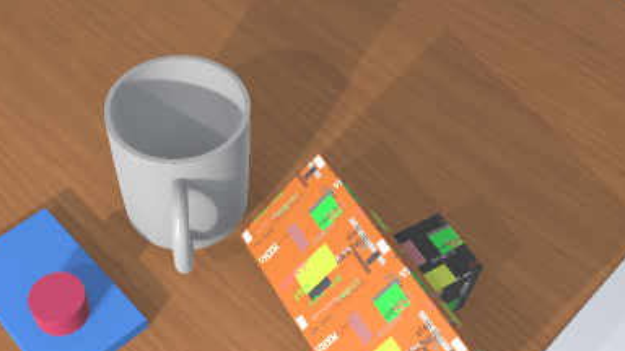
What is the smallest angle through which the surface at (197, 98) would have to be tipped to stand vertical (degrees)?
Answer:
0°.
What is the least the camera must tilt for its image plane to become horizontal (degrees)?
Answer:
38°.
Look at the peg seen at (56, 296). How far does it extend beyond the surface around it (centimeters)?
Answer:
1.8cm.
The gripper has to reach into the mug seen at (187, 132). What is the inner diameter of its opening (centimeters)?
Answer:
7.9cm.
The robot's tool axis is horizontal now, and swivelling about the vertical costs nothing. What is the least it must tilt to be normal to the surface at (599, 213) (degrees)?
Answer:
90°.
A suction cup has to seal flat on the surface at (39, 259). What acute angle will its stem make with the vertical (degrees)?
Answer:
0°.
